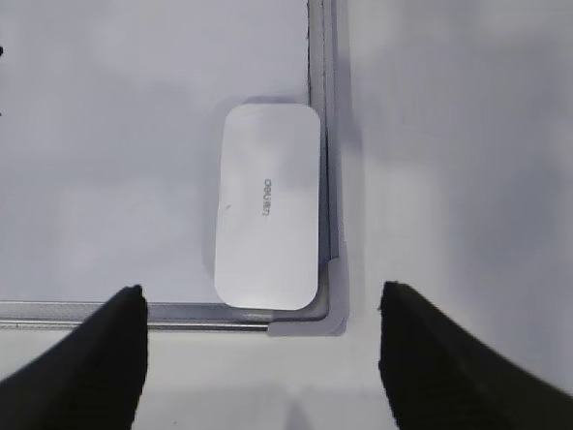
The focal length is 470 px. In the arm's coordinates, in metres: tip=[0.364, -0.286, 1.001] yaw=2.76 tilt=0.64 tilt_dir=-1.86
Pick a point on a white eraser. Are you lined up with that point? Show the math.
White eraser: at (268, 203)
Going straight down, the gripper lands at: (275, 315)
Offset right in the picture ≈ -0.003 m
Offset up in the picture ≈ 0.067 m
Picture right, in the arm's axes = (cos(yaw), sin(yaw)) = (cos(2.76), sin(2.76)) = (-0.928, 0.372)
Picture up, in the arm's axes = (-sin(yaw), cos(yaw)) = (-0.372, -0.928)
Move = offset right · picture right + offset up · picture up = -0.003 · (-0.928, 0.372) + 0.067 · (-0.372, -0.928) = (-0.022, -0.063) m
Target = tip + move = (0.364, -0.286) + (-0.022, -0.063) = (0.342, -0.349) m
Distance to move = √((-0.022)² + (-0.063)²) = 0.067 m
Lined up (within 0.02 m)? 0.067 ≥ 0.02, so no
